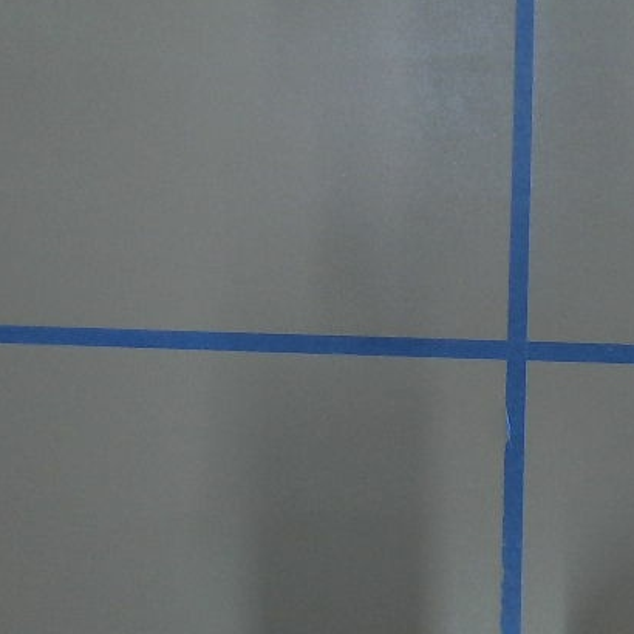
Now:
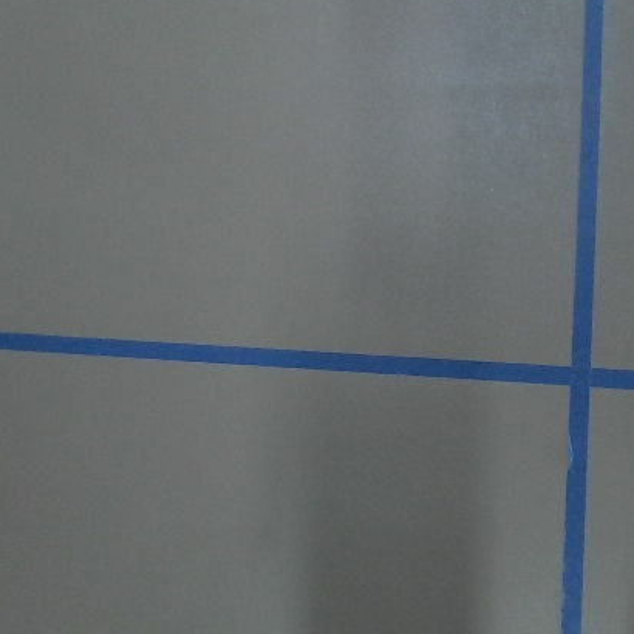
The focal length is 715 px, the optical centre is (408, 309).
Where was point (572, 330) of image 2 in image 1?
[508, 304]
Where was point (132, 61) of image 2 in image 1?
[53, 38]
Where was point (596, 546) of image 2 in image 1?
[534, 520]
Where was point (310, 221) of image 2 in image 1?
[240, 200]
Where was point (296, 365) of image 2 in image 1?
[229, 347]
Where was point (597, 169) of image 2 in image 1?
[530, 141]
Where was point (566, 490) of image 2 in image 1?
[504, 465]
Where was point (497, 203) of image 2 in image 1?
[430, 177]
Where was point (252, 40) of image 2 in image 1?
[178, 15]
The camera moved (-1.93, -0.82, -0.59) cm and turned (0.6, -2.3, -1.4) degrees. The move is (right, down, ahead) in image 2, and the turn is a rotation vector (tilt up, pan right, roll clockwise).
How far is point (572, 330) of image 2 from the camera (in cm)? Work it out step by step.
Match in image 1: (508, 304)
Lens distortion: small
Corrected for the turn = (508, 304) rotated by (-0.6, 2.3, 1.4) degrees = (537, 314)
Shift in x = 537 - 572 = -35 px
Pixels from centre = 537 - 408 = 129 px
Depth = (focal length * move right - pixels from centre * move ahead) / shift = (715 * (-1.93) - 129 * (-0.59)) / (-35) = (-1379.95 - (-76.11)) / (-35) = -1303.84 / (-35) = 37.3 cm
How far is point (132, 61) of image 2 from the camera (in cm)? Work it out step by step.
Match in image 1: (53, 38)
Lens distortion: small
Corrected for the turn = (53, 38) rotated by (-0.6, 2.3, 1.4) degrees = (96, 43)
Shift in x = 96 - 132 = -36 px
Pixels from centre = 96 - 408 = -312 px
Depth = (focal length * move right - pixels from centre * move ahead) / shift = (715 * (-1.93) - (-312) * (-0.59)) / (-36) = (-1379.95 - 184.08) / (-36) = -1564.03 / (-36) = 43.4 cm
